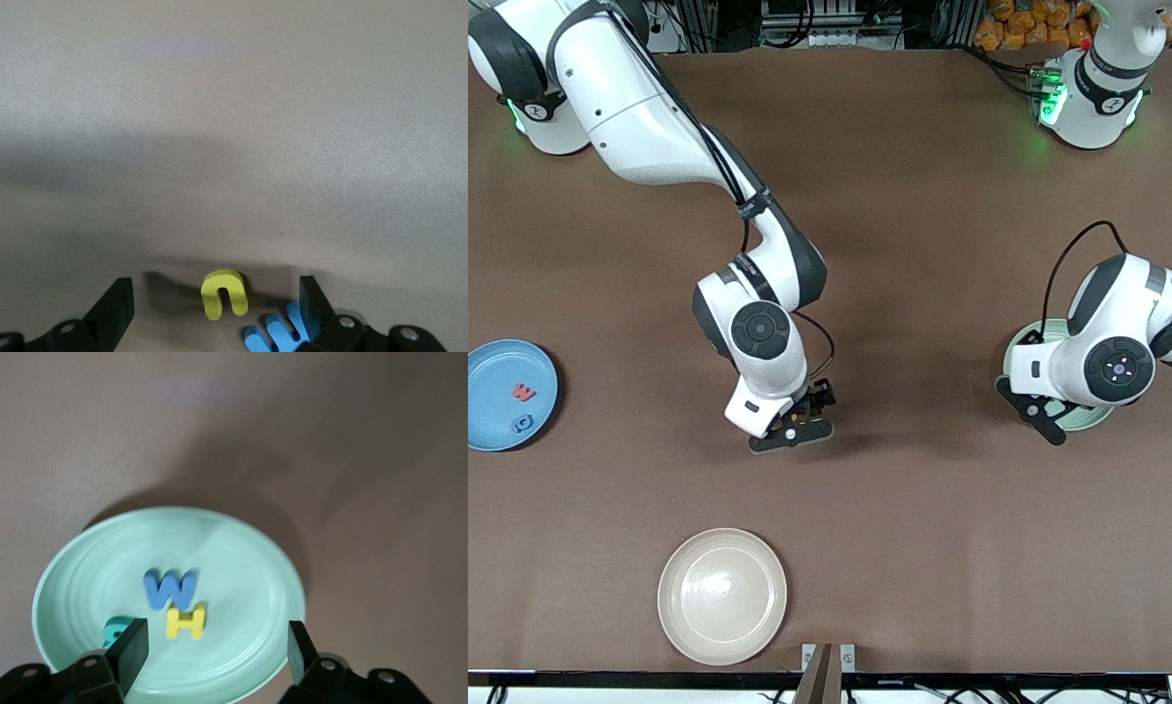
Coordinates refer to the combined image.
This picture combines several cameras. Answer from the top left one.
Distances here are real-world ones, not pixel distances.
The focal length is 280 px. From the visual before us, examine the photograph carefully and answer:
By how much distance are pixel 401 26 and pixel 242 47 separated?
0.085 m

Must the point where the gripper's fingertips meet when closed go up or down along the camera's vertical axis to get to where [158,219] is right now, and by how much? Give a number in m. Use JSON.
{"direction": "up", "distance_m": 0.036}

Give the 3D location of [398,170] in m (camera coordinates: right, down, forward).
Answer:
(0.088, -0.004, 0.153)

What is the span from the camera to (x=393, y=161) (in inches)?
6.00

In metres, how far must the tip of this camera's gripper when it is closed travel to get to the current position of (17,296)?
0.117

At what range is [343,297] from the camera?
0.158 m

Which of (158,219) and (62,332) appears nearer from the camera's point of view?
(62,332)

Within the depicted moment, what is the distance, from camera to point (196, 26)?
15.2cm

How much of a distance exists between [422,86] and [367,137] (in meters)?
0.040

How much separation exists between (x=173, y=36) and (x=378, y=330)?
0.199m

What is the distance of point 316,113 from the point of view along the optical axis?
152 mm

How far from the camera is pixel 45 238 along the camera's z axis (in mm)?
161

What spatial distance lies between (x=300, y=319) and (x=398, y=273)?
0.060m

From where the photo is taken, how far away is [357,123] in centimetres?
15.2

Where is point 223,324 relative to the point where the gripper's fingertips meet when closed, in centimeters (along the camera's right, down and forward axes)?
(0.4, 2.4, -0.3)

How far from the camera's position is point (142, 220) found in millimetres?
159

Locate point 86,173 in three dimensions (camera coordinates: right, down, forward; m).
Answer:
(-0.084, -0.002, 0.158)

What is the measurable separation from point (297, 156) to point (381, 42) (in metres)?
0.075

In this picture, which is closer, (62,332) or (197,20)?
(62,332)

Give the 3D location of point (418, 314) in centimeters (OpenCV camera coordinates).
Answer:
(10.2, 7.7, 15.7)

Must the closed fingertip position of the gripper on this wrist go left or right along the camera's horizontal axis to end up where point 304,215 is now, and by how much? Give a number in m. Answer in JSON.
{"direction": "right", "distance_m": 0.049}

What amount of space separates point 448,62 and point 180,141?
0.149 meters

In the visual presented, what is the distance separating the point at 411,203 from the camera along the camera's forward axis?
0.154 metres

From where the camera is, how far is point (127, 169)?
0.516 feet
